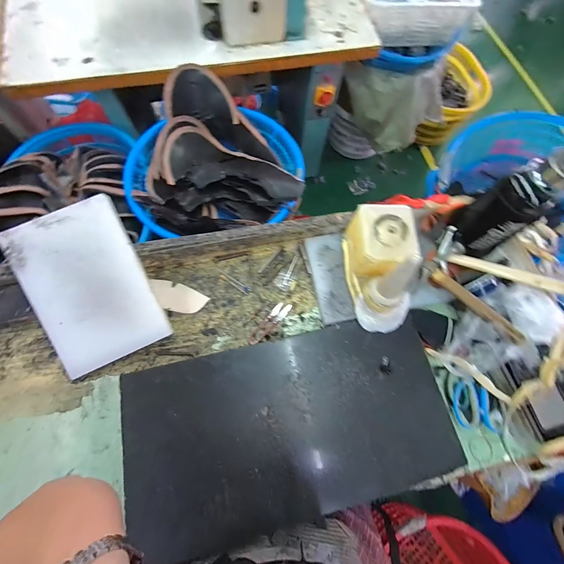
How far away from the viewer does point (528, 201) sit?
1.660ft

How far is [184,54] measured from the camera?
89.8 centimetres

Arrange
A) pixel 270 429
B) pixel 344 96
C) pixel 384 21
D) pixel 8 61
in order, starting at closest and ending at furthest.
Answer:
pixel 270 429, pixel 8 61, pixel 384 21, pixel 344 96

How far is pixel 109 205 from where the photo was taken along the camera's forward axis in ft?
1.734

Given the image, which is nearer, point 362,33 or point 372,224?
point 372,224

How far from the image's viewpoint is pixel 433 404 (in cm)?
53.1

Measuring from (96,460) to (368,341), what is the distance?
553 mm

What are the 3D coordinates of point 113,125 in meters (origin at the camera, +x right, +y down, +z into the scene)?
(-0.636, -0.591, 1.044)

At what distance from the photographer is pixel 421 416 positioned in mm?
525

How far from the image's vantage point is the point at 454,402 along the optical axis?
54.5cm

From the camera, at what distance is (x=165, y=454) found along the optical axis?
1.597ft

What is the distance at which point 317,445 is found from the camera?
50.4 cm

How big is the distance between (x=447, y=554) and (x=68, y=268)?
4.991ft

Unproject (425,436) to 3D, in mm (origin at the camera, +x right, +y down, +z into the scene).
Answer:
(267, 288, 515)

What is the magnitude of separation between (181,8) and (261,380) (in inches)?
45.48

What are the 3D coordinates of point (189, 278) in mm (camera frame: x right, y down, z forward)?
(-210, -8, 626)

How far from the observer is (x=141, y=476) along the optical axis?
0.475 meters

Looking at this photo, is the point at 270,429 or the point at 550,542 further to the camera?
the point at 550,542

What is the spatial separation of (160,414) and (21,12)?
1.265 m

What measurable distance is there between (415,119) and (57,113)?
5.425 feet

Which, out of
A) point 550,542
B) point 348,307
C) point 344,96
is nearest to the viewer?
point 348,307

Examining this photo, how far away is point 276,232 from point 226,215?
1.226 ft

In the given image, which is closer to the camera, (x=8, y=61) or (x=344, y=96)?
(x=8, y=61)
